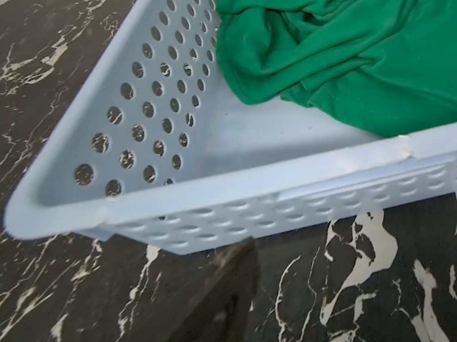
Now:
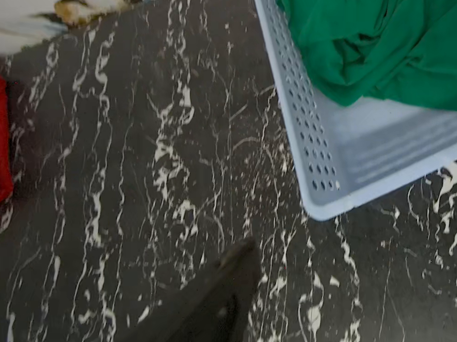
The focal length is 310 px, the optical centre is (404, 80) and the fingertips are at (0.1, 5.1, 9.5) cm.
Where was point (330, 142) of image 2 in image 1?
[198, 144]
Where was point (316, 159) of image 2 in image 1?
[134, 144]
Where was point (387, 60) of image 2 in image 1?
[330, 51]
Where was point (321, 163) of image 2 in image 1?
[143, 157]
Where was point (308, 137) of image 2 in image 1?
[143, 106]
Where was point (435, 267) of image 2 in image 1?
out of view
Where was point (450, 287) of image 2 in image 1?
out of view
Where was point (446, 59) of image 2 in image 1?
[413, 72]
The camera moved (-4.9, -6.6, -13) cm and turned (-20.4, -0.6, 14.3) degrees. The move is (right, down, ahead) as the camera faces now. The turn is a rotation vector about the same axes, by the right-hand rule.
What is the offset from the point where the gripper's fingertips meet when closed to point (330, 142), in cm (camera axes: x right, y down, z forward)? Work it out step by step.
Match in image 1: (198, 144)
Lens distortion: small
With the camera's turn undone = (198, 144) rotated by (20.4, 0.6, -14.3) degrees = (218, 80)
Disparity in x = 218 − 330 = -112 px
Pixels from centre = 218 − 404 = -186 px
Depth = (focal length × move right − pixels from centre × move ahead) / disparity = (310 × (-4.9) − (-186) × (-13)) / (-112) = (-1519 − 2418) / (-112) = -3937 / (-112) = 35.2 cm
Right of the camera ≈ -8.4 cm
Down from the camera ≈ 6.5 cm
From the fingertips = (right, down, depth) − fingertips = (-8.4, 6.5, 35.2) − (0.1, 5.1, 9.5) = (-8.5, 1.4, 25.7) cm
Between the fingers? no
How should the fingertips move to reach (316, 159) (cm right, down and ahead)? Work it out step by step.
Match in image 1: (134, 144)
Lens distortion: small
With the camera's turn undone = (134, 144) rotated by (20.4, 0.6, -14.3) degrees = (161, 95)
Disparity in x = 161 − 316 = -155 px
Pixels from centre = 161 − 404 = -243 px
Depth = (focal length × move right − pixels from centre × move ahead) / disparity = (310 × (-4.9) − (-243) × (-13)) / (-155) = (-1519 − 3159) / (-155) = -4678 / (-155) = 30.2 cm
Right of the camera ≈ -8.5 cm
Down from the camera ≈ 7.2 cm
From the fingertips = (right, down, depth) − fingertips = (-8.5, 7.2, 30.2) − (0.1, 5.1, 9.5) = (-8.6, 2.1, 20.7) cm
Between the fingers? no
